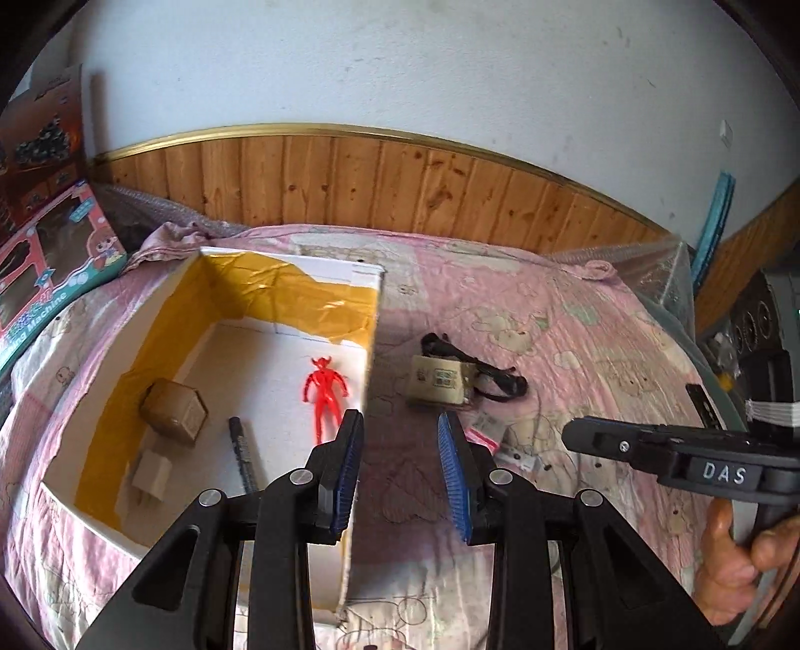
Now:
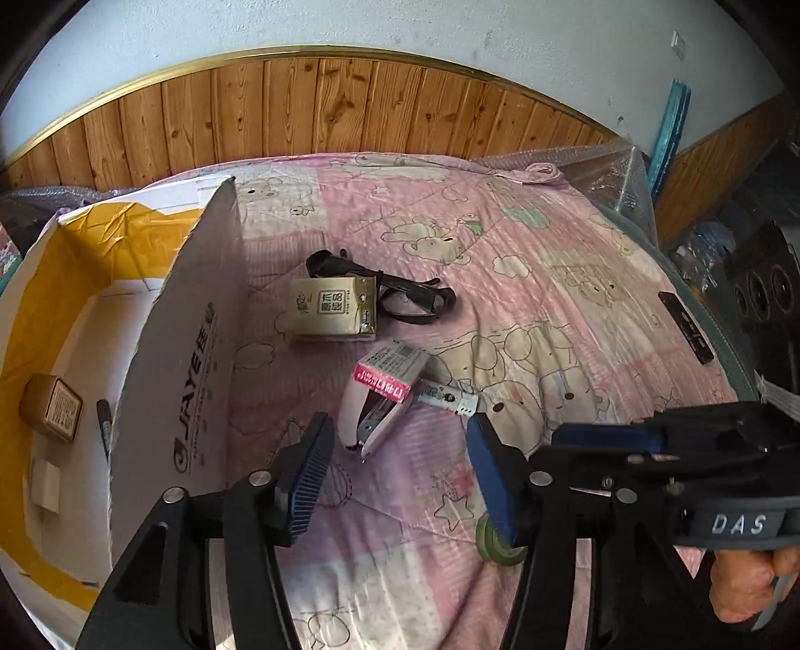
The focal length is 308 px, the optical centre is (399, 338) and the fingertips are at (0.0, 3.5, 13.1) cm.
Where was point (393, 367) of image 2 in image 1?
[487, 432]
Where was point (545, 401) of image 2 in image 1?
[580, 467]
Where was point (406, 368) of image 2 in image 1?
[494, 434]
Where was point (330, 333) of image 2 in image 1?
[440, 401]
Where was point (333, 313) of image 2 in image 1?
[444, 386]
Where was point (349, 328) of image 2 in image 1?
[455, 399]
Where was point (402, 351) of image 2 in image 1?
[490, 421]
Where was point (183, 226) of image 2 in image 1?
[329, 294]
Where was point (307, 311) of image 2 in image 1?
[425, 382]
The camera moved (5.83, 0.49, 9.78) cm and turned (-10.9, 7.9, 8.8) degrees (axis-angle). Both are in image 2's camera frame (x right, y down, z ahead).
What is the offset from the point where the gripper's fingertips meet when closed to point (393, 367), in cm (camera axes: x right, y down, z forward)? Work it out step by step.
Same point in image 1: (487, 432)
Lens distortion: too large to triangulate
Estimated depth ≈ 20.2 cm
Right of the camera = (x - centre x) · depth / focal length = (393 - 399) · 20.2 / 308 = -0.4 cm
Down from the camera = (y - centre y) · depth / focal length = (367 - 338) · 20.2 / 308 = 1.9 cm
Offset = (right, down, depth) - fingertips = (-0.4, 1.9, 20.2) - (0.0, 3.5, 13.1) = (-0.4, -1.6, 7.1) cm
Would closing now pinch that exact spot? no
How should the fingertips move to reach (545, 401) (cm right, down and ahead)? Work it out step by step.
Same point in image 1: (580, 467)
Lens distortion: too large to triangulate
Estimated depth ≈ 25.4 cm
Right of the camera ≈ 13.3 cm
Down from the camera ≈ 5.7 cm
Offset = (right, down, depth) - fingertips = (13.3, 5.7, 25.4) - (0.0, 3.5, 13.1) = (13.3, 2.2, 12.3) cm
Would closing now pinch that exact spot? no
